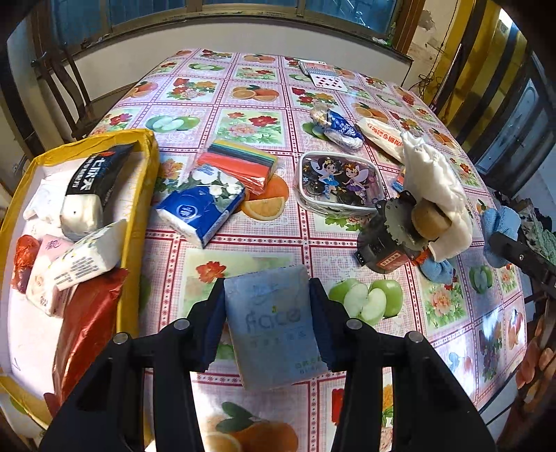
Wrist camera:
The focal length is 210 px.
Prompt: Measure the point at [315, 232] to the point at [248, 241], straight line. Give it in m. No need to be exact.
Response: Roughly 0.07 m.

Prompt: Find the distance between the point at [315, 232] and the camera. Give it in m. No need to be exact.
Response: That's 0.21 m.

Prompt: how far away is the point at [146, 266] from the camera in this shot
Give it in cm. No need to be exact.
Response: Maybe 17 cm.

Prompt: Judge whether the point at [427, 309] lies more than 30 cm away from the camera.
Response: No.

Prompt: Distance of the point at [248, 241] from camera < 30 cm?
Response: Yes.

